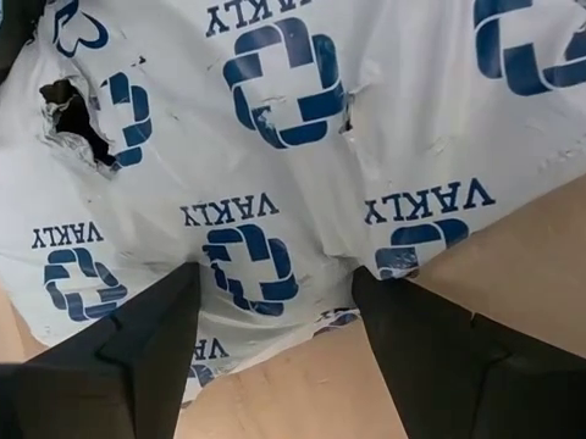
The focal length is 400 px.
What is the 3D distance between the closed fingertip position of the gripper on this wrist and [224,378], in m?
0.033

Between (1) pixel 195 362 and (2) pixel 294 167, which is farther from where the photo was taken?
(1) pixel 195 362

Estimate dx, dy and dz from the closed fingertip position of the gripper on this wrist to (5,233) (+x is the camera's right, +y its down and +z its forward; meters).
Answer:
(-0.087, -0.014, 0.002)

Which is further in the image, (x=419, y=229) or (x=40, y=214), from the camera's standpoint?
(x=40, y=214)

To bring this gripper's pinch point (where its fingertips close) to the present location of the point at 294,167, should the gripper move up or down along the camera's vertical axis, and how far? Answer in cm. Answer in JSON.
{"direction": "up", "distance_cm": 2.9}

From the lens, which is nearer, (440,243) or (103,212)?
(440,243)

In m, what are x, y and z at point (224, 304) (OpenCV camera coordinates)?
(-0.018, 0.022, 0.100)

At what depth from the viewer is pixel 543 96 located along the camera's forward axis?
0.068m

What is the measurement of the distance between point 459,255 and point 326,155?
3.5cm

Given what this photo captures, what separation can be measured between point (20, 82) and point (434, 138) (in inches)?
4.05

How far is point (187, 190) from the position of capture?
90 mm

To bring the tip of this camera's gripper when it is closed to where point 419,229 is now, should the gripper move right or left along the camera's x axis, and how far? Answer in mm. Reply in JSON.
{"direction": "right", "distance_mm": 25}

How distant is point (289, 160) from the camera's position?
0.082 metres

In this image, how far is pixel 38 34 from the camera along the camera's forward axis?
9.2 centimetres

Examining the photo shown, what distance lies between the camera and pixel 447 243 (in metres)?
0.078

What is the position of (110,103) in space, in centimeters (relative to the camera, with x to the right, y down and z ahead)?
(-4.3, -2.7, 8.9)

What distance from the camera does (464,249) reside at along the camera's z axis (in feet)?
0.279

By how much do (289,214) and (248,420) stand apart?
6.2 cm

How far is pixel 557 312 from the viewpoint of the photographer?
0.081 metres

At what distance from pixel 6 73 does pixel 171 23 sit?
5.8 centimetres

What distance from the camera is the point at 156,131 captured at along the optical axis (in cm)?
8.8

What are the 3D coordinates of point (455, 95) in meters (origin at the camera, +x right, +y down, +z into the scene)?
(0.027, -0.021, 0.070)

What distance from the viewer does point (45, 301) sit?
0.117 metres

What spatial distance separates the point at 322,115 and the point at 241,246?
0.116ft
